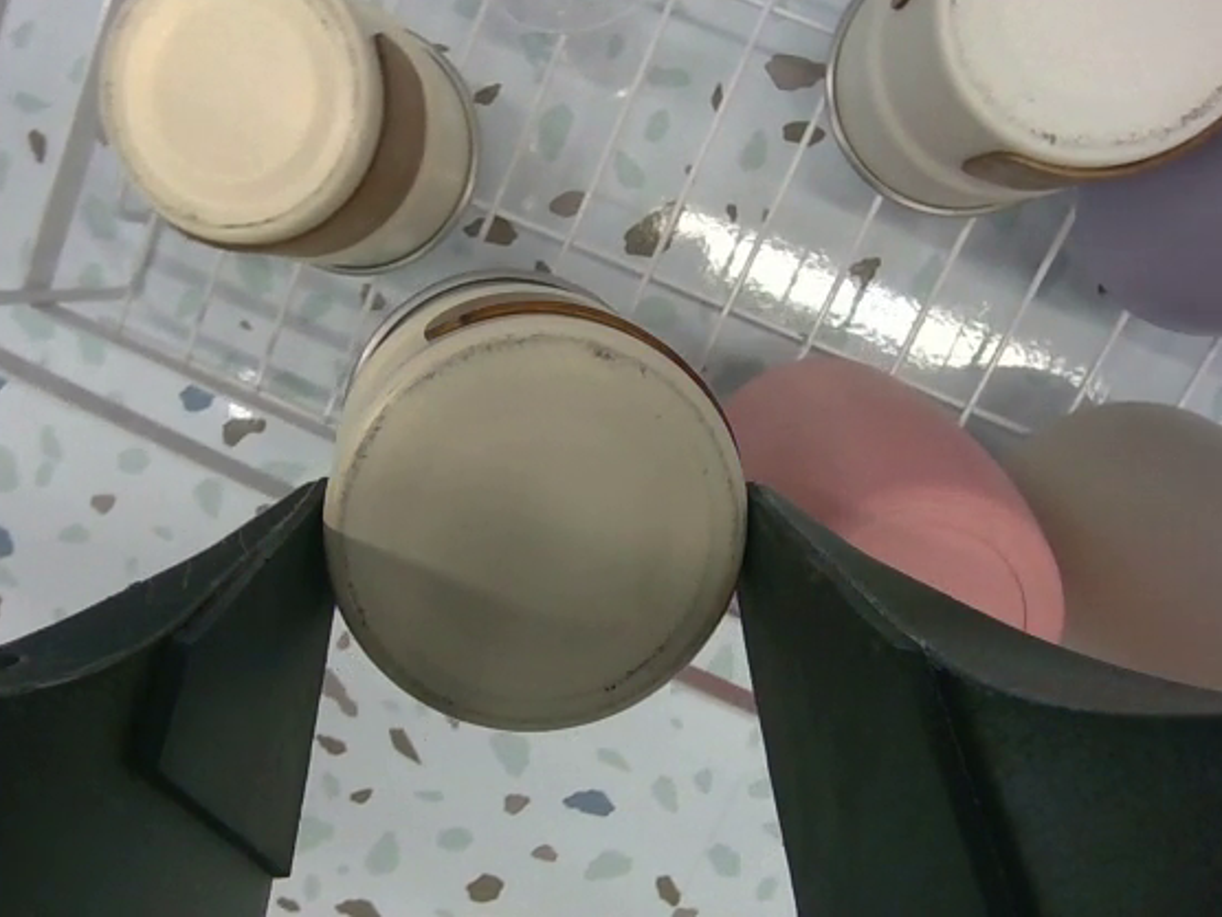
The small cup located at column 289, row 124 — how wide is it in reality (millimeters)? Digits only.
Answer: 61
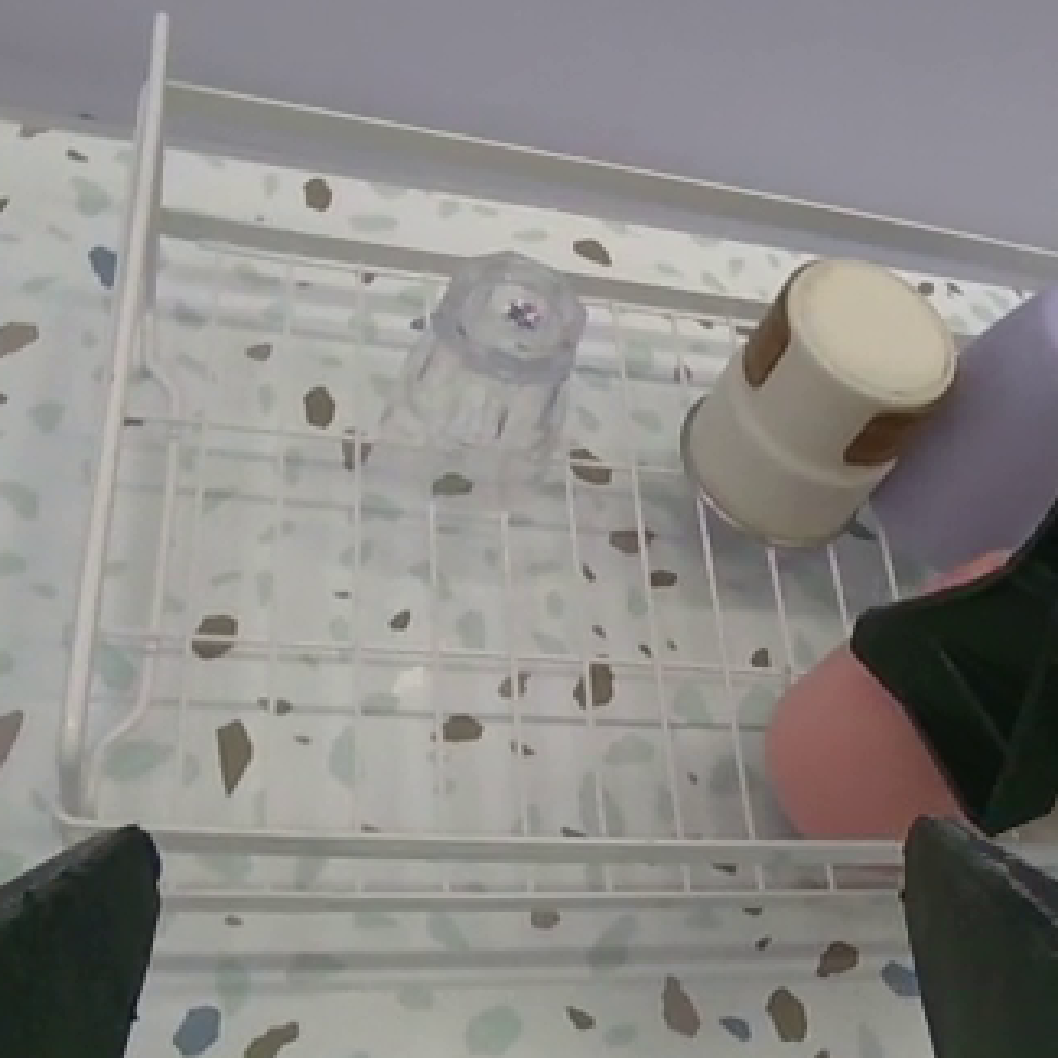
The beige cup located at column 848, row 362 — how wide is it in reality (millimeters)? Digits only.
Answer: 64
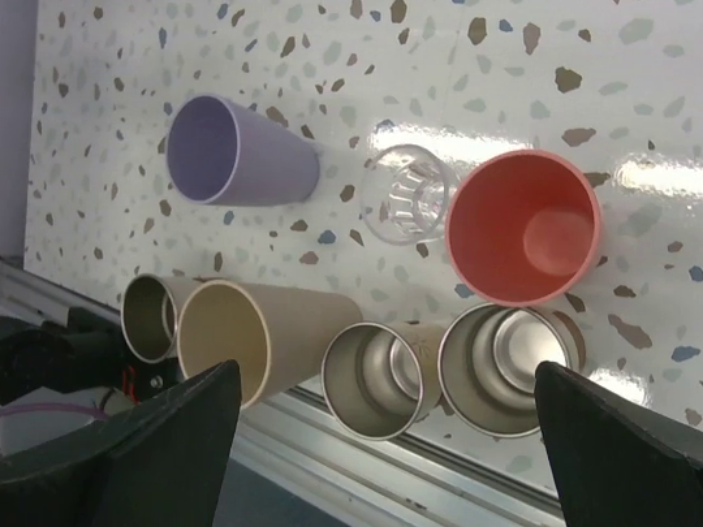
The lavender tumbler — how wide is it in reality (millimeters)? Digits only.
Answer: 68
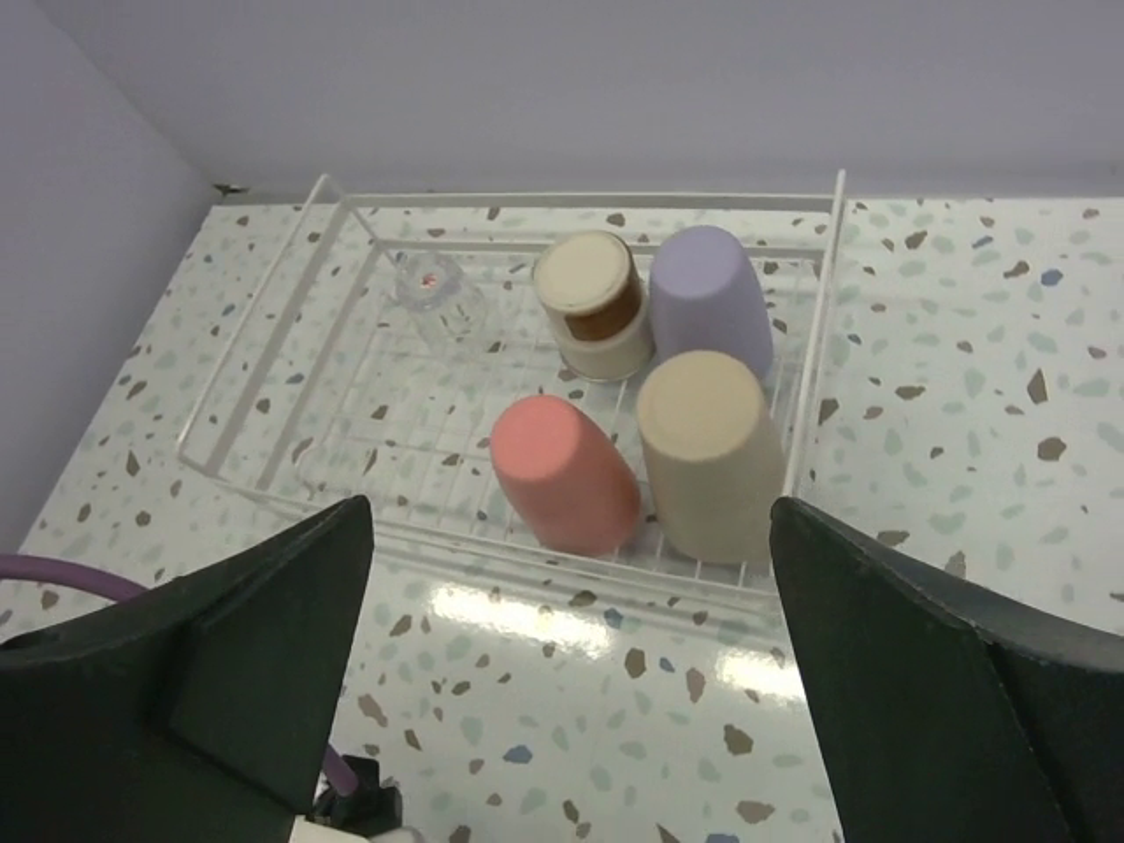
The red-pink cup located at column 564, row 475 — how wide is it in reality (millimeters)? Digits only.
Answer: 66
